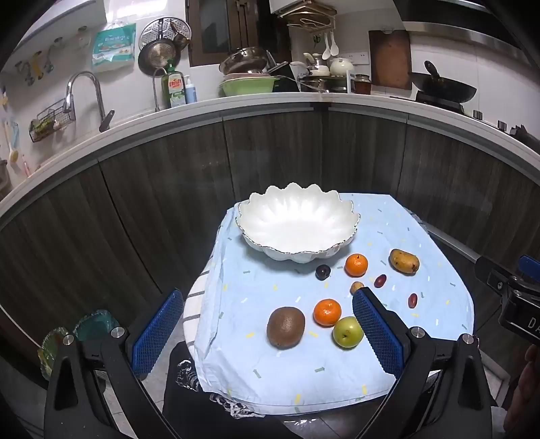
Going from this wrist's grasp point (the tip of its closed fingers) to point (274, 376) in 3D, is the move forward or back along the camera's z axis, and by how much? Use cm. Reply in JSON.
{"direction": "forward", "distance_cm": 10.9}

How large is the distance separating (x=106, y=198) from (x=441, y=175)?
1.010 metres

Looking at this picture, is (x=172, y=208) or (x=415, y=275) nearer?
(x=415, y=275)

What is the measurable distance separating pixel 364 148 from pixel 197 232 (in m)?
0.689

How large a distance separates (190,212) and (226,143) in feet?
0.840

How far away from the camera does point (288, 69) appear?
0.992 metres

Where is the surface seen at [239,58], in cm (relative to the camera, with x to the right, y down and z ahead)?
(-13.8, -83.9, 75.6)

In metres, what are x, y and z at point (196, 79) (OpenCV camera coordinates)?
(-0.379, -0.801, 0.849)

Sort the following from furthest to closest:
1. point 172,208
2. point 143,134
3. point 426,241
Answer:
point 172,208
point 143,134
point 426,241

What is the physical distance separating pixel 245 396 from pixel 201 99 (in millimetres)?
1223

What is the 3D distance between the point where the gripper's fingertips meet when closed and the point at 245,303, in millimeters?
246

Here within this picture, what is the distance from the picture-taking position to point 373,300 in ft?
0.288

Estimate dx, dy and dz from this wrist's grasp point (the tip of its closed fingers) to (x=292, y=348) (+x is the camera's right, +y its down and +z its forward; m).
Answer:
(0.038, 0.144, 0.144)

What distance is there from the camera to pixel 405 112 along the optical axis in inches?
18.49

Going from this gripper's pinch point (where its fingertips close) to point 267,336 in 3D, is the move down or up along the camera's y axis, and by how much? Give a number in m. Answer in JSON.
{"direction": "down", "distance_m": 0.120}

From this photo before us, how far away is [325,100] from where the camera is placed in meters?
0.699

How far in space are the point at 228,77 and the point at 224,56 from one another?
0.900 ft

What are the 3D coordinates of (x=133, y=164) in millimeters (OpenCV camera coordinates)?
(-384, -185, 480)

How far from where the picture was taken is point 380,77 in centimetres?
83.1

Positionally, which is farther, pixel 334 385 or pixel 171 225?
pixel 171 225

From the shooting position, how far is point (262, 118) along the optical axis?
2.111ft

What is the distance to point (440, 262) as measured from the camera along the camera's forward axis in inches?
14.03

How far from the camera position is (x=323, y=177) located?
0.928m

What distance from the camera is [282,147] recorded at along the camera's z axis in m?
0.745

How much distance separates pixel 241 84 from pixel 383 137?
2.222 feet

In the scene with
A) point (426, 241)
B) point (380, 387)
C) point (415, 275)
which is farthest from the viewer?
point (426, 241)

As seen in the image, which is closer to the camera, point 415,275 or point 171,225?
point 415,275
